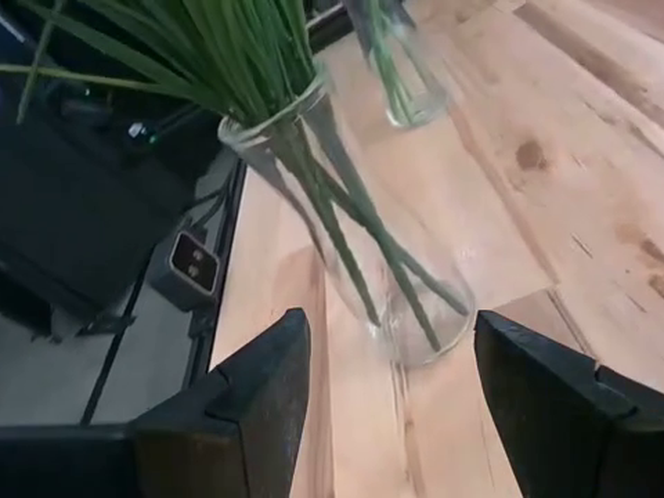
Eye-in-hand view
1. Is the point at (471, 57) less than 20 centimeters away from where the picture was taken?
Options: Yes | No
No
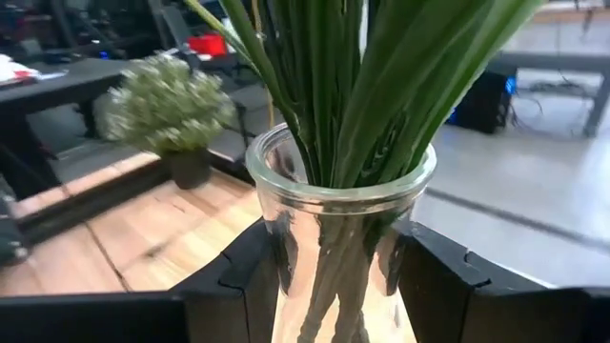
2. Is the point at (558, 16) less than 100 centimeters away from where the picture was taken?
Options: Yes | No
No
